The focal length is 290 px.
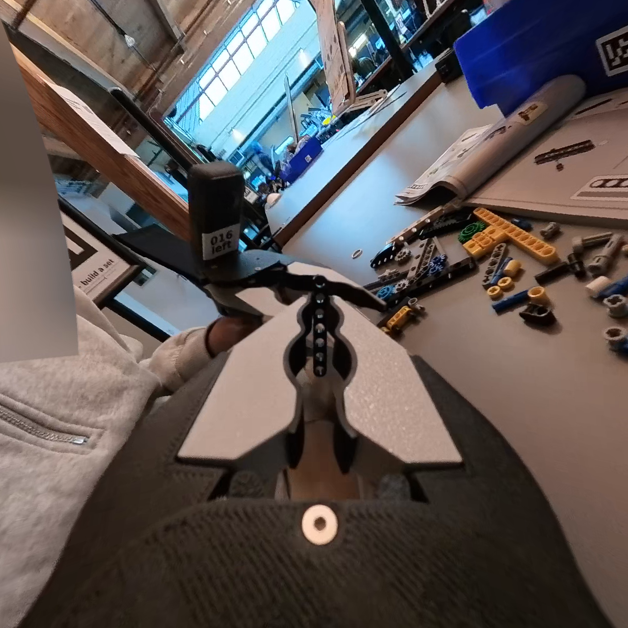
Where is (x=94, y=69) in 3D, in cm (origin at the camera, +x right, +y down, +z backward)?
(-265.2, -295.0, -371.5)

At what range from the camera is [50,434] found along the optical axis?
0.642ft

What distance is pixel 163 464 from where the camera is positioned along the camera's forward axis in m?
0.063

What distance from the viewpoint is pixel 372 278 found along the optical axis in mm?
326

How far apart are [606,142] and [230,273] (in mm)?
292

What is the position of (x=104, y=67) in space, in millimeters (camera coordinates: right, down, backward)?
(-2812, -3304, -4127)

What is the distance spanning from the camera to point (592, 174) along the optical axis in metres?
0.187

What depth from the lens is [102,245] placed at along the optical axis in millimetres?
689

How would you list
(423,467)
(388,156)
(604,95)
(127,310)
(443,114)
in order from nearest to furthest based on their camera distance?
(423,467) < (604,95) < (443,114) < (388,156) < (127,310)

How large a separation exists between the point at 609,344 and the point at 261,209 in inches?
110.00

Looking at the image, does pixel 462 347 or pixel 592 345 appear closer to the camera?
pixel 592 345

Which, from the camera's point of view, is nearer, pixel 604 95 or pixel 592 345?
pixel 592 345

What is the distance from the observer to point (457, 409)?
0.074m

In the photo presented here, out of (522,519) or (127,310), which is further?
(127,310)

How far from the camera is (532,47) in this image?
0.254 metres

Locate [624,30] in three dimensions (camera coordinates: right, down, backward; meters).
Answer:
(0.213, -0.194, -0.201)

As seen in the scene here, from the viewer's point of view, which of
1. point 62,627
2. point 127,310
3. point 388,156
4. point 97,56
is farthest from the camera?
point 97,56

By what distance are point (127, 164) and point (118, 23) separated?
3.767m

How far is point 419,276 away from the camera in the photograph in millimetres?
253

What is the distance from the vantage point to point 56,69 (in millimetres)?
3466

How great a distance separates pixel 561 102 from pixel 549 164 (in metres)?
0.074

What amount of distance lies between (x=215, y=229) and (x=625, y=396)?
27.8 cm

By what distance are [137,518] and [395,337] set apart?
202mm
